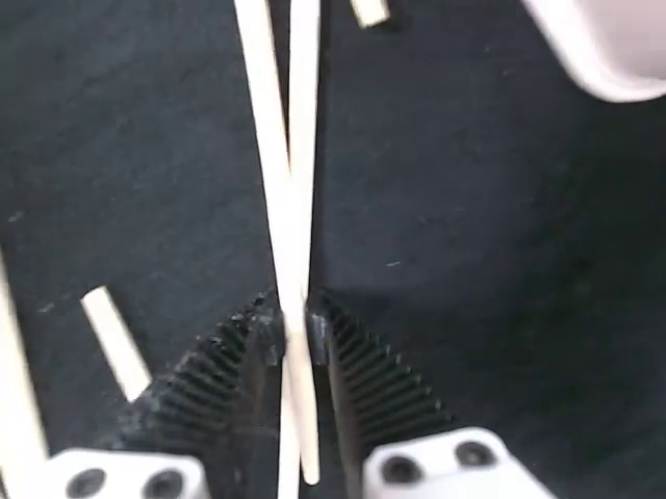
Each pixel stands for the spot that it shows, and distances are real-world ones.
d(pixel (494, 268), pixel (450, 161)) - 32 millimeters
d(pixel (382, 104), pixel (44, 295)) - 96 millimeters
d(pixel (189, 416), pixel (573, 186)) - 104 millimeters
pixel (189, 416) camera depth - 87 millimeters
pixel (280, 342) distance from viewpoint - 121 millimeters
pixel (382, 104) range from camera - 111 millimeters
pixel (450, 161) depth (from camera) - 116 millimeters
